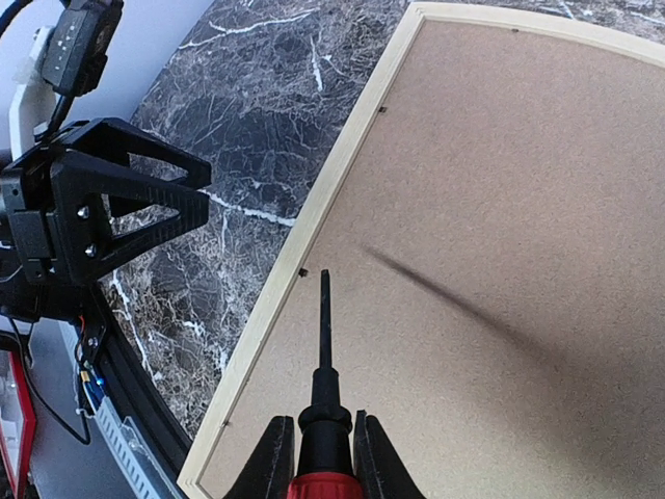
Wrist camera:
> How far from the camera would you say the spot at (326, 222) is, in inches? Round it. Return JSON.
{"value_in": 9}
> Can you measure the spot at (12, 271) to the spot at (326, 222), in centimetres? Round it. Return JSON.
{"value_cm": 37}
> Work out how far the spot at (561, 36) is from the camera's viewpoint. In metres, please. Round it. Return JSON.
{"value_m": 0.17}
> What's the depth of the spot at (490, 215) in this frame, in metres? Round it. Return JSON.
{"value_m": 0.18}
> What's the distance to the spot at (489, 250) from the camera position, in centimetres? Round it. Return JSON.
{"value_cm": 18}
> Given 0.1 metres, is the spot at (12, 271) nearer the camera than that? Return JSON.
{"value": false}
